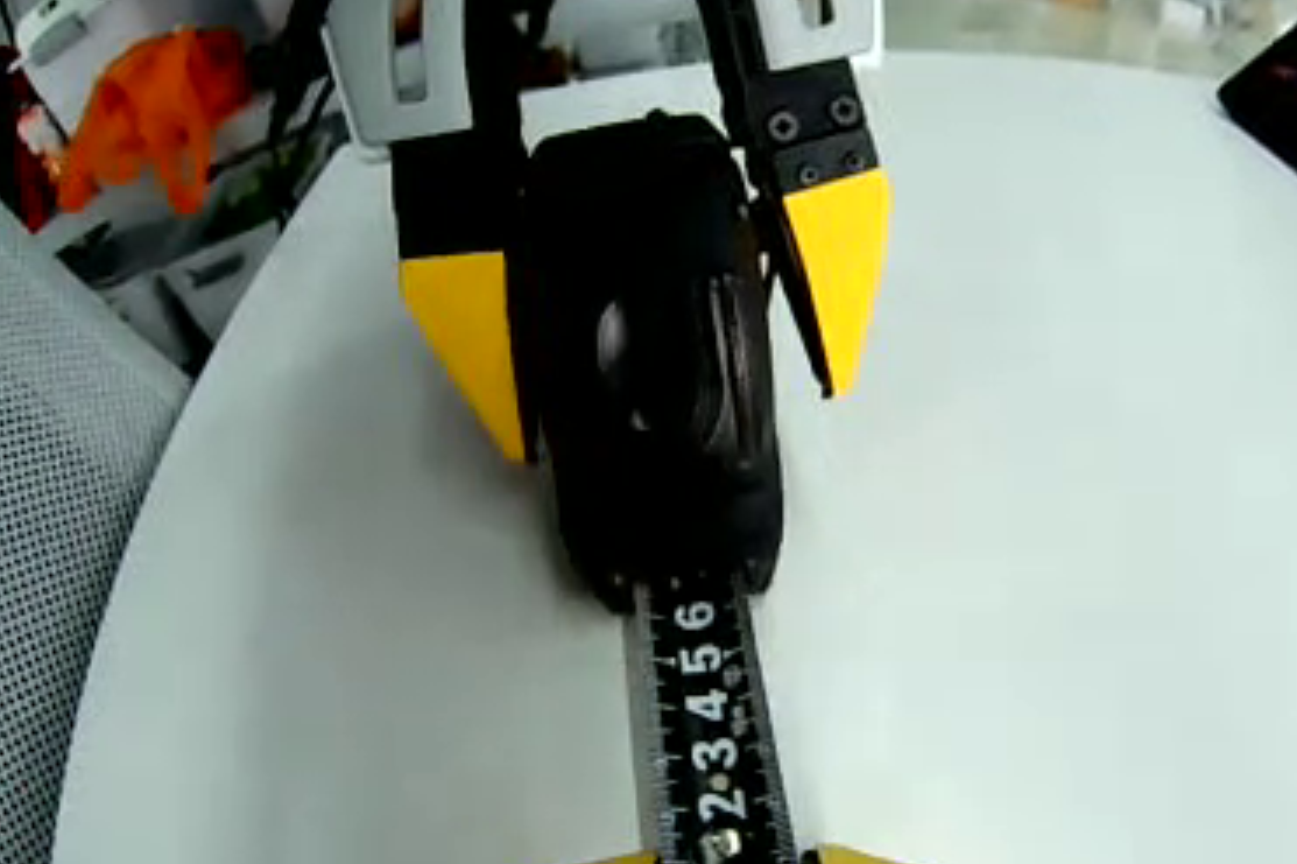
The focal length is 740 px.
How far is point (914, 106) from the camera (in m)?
0.36
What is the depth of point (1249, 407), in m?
0.20
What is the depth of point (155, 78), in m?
0.66
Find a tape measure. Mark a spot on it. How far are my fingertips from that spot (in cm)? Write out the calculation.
Where the fingertips would meet: at (756, 824), depth ≈ 12.5 cm
Tape measure: at (721, 830), depth ≈ 11.8 cm
Forward = object depth - fingertip depth = 11.8 - 12.5 = -0.7 cm
Right of the fingertips ≈ -0.6 cm
Down from the fingertips ≈ -0.3 cm
Straight-line distance = √(forward² + right² + down²) = √((-0.7)² + (-0.6)² + (-0.3)²) = 1.0 cm
